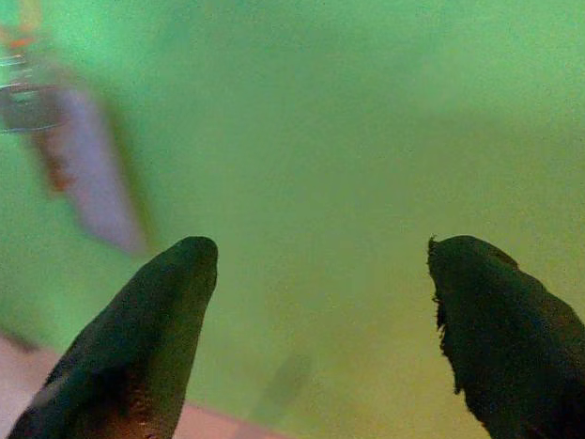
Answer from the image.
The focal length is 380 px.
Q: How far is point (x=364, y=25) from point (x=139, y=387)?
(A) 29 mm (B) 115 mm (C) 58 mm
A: (B) 115 mm
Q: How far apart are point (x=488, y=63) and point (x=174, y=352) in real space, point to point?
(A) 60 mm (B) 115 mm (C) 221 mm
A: (B) 115 mm
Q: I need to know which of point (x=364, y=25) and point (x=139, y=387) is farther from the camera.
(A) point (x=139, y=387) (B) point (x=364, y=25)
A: (B) point (x=364, y=25)
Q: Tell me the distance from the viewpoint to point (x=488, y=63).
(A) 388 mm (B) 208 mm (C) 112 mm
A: (C) 112 mm
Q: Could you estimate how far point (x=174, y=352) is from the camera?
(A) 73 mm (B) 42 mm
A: (A) 73 mm
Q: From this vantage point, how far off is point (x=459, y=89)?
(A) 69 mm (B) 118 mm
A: (B) 118 mm
